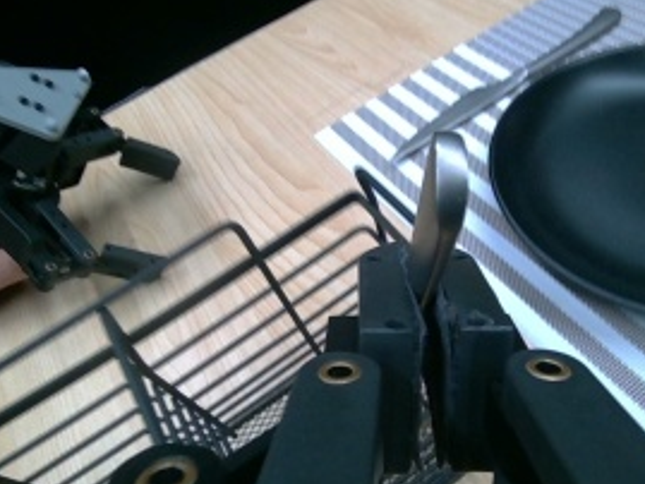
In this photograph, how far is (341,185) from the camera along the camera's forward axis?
1.193 ft

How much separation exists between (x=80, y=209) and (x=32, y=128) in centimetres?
14.5

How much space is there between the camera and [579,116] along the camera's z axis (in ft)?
1.081

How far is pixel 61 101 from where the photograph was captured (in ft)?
0.984

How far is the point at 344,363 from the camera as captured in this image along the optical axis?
72mm

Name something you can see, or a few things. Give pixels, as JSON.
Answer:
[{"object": "utensil", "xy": [439, 207]}]

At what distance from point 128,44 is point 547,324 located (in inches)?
46.25

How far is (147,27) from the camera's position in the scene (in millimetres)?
1189

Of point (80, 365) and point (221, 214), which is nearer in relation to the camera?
point (80, 365)

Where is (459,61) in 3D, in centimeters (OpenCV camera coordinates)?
(11.1, -14.6, 41.3)

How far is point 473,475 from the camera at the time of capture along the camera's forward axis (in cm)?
23.4

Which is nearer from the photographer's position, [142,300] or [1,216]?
[1,216]

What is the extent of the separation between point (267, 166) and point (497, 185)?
176mm

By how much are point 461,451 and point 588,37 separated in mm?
404

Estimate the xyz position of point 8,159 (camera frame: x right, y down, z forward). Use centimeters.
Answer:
(-17.2, -4.6, 30.4)

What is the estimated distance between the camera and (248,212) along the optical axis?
372 mm

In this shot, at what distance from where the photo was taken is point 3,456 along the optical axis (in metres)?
0.306

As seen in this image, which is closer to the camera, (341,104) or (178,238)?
(178,238)
